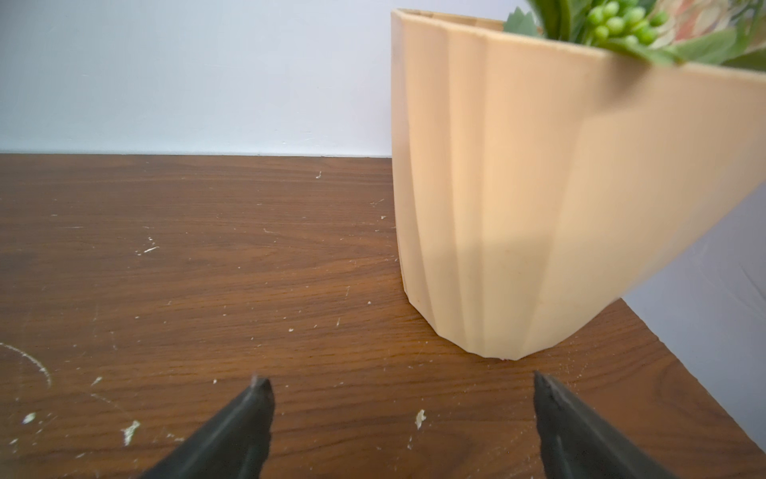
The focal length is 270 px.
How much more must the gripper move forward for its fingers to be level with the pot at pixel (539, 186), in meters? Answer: around 0.031 meters
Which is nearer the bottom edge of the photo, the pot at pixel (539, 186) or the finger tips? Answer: the finger tips
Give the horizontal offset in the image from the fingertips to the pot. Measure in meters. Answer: 0.050 meters right
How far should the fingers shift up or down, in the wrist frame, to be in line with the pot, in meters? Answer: 0.062 meters up
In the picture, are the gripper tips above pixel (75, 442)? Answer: yes
